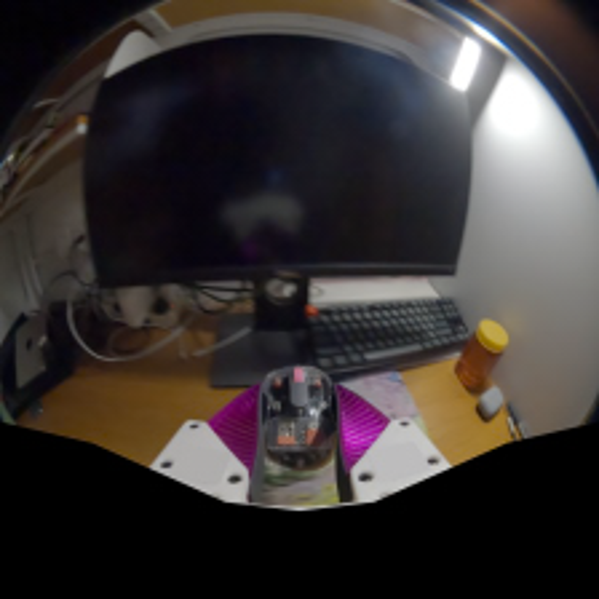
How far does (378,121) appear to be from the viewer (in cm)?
19.8

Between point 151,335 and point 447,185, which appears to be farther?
point 151,335

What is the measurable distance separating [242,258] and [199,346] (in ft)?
0.808

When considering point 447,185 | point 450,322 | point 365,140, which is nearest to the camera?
point 365,140

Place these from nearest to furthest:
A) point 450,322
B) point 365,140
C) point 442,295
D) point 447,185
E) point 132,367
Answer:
point 365,140 < point 447,185 < point 132,367 < point 450,322 < point 442,295

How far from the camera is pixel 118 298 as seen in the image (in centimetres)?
35.1

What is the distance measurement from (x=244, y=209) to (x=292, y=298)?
21.8 cm

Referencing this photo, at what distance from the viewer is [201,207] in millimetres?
223

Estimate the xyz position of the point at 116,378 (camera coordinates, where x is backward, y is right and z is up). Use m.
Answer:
(-0.313, -0.344, -0.149)

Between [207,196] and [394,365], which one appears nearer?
[207,196]

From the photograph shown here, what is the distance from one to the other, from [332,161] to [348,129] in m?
0.045

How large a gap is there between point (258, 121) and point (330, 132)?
7.7 cm

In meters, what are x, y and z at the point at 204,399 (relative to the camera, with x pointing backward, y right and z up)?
(-0.320, -0.149, -0.158)

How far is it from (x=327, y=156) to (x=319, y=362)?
277 mm

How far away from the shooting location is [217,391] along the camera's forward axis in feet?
1.105

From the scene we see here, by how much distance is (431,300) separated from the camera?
46.1 cm

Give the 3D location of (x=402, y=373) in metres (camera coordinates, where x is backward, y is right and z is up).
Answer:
(-0.383, 0.187, -0.136)

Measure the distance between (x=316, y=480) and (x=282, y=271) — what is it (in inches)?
10.54

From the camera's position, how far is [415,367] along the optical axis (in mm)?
394

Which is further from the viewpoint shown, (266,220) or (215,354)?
(215,354)

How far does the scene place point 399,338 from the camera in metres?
0.385

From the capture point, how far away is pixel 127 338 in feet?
1.333

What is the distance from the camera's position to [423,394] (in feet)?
1.120
